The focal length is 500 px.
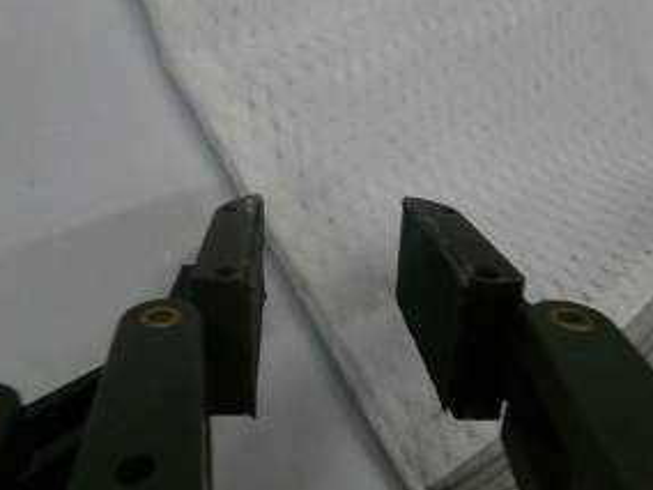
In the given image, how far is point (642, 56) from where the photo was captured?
8.62 inches

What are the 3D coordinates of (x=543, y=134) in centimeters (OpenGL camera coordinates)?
(7.4, 3.8, -17.7)

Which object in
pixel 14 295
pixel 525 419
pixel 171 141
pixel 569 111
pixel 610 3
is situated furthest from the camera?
pixel 610 3

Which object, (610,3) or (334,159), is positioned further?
(610,3)

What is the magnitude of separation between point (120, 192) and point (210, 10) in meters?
0.057

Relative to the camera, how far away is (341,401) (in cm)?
11.9

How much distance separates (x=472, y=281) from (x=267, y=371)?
0.187 feet

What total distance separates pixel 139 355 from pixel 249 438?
54mm

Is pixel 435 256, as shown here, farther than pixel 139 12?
No

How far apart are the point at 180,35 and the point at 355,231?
6.7 cm

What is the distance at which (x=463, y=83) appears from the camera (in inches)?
6.48

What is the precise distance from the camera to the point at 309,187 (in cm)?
12.8

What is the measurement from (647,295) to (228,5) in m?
0.162

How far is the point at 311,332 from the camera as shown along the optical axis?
0.120 metres

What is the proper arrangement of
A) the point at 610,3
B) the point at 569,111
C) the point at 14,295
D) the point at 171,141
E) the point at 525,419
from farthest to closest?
the point at 610,3 → the point at 569,111 → the point at 171,141 → the point at 14,295 → the point at 525,419

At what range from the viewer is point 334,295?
0.409 ft

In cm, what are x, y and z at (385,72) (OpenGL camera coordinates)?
(1.7, 5.1, -15.0)

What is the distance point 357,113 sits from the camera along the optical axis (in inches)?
5.56

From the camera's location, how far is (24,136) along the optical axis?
101 mm

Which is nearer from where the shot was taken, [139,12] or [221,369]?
[221,369]

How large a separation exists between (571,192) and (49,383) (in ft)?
0.544

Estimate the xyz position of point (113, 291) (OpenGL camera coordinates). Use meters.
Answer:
(-0.044, -0.010, -0.101)

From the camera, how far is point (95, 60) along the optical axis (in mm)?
113
